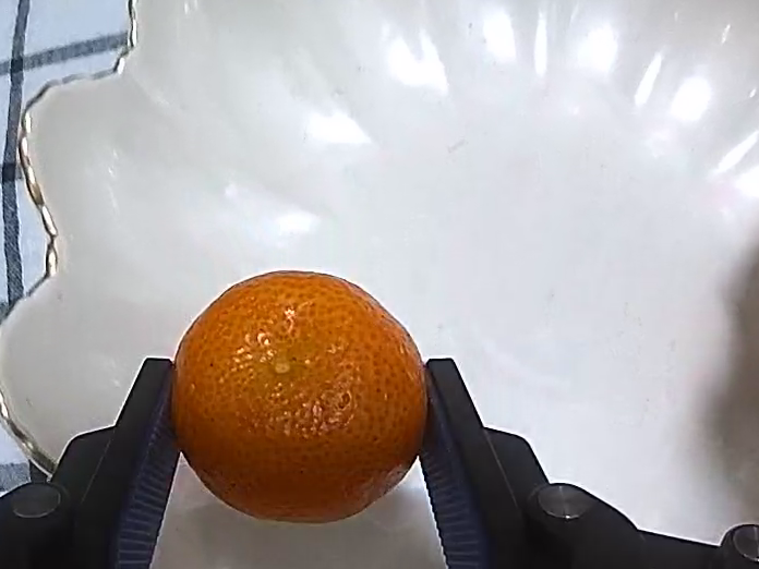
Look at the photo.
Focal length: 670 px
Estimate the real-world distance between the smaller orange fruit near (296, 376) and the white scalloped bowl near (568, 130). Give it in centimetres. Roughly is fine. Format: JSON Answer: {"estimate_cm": 17}
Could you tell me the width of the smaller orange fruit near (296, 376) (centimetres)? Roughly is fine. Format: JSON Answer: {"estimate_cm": 4}
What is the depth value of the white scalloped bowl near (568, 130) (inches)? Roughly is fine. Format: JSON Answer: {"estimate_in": 9}
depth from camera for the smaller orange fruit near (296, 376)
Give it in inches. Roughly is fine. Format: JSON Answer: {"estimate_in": 4}
